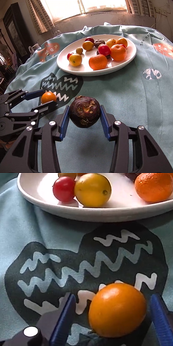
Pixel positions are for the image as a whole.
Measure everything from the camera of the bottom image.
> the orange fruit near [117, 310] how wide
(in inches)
Looks like 1.5 in.
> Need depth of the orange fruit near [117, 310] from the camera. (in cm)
Its depth is about 11.1 cm.
